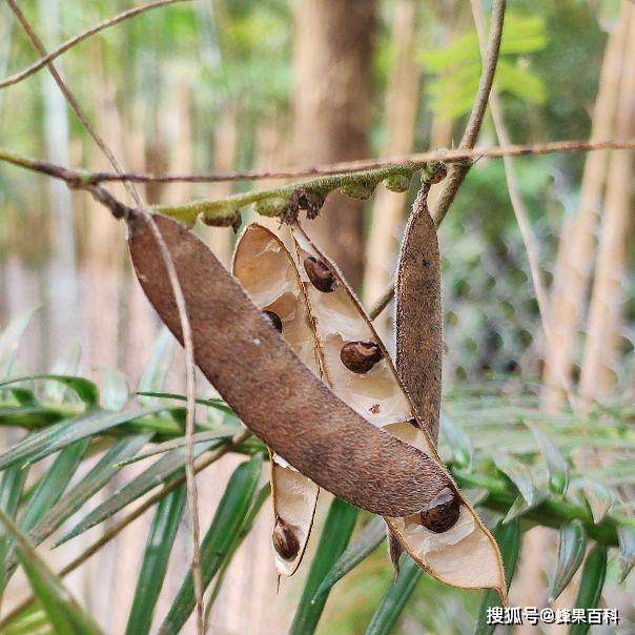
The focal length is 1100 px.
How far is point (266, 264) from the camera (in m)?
0.134
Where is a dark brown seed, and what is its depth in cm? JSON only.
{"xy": [441, 511], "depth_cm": 12.9}
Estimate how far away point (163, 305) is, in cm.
11.5
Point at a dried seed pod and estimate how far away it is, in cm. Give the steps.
Pixel: (395, 420)
Edges: (291, 227), (503, 596)
Span in pixels = √((503 - 291)² + (596 - 227)²) = 426 px
Physical span ≈ 5.1 cm
Depth = focal length · physical span / span in pixels = 1100 · 5.1 / 426 = 13.2 cm
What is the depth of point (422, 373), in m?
0.133
